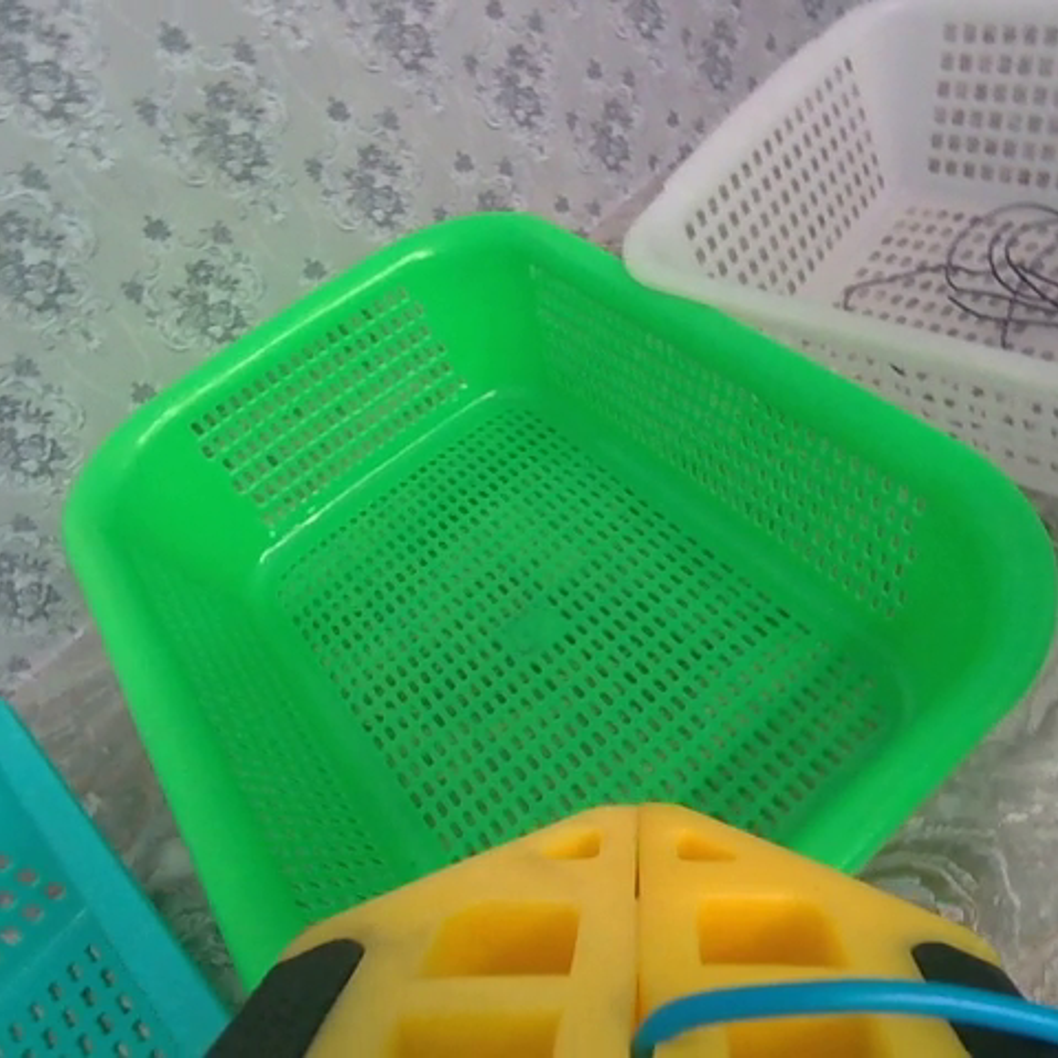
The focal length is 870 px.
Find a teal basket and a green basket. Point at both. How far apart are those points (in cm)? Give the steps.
Teal basket: at (42, 957), depth ≈ 35.0 cm
Green basket: at (503, 545), depth ≈ 42.9 cm
Difference in the image plane ≈ 24.5 cm
Depth difference = 42.9 - 35.0 = 7.9 cm
Straight-line distance = sqrt(difference in the image plane^2 + depth difference^2) = sqrt(24.5^2 + 7.9^2) = 25.7 cm
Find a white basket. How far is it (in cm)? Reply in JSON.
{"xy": [924, 115], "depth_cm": 49.4}
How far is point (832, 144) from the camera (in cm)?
47.4
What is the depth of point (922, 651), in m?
0.323
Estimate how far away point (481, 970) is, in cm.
7.1
